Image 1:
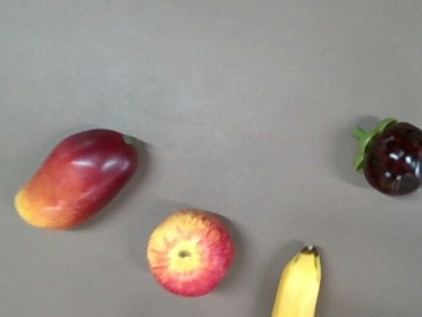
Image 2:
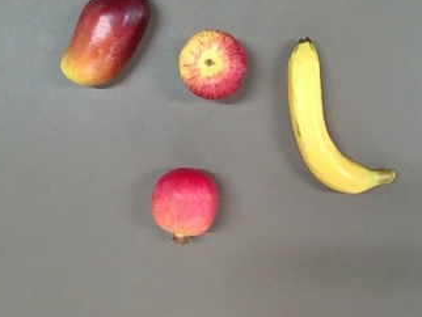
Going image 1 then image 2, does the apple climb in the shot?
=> Yes
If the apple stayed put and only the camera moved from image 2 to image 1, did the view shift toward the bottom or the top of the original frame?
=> The top
